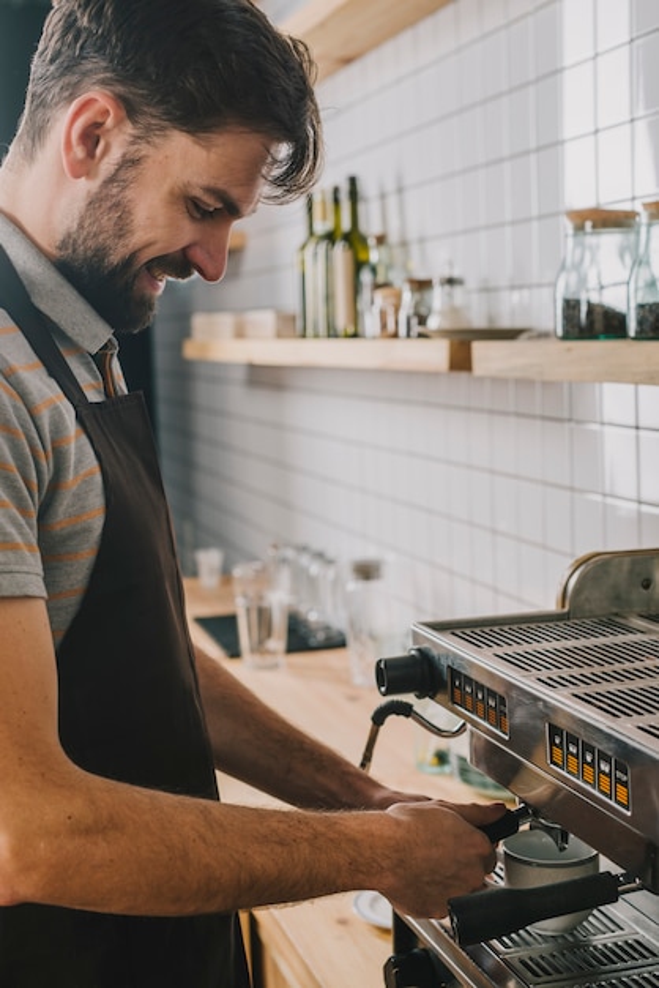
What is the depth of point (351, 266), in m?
2.50
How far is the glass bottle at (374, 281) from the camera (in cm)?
249.2
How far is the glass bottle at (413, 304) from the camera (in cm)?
216.2
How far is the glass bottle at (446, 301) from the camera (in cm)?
211.1
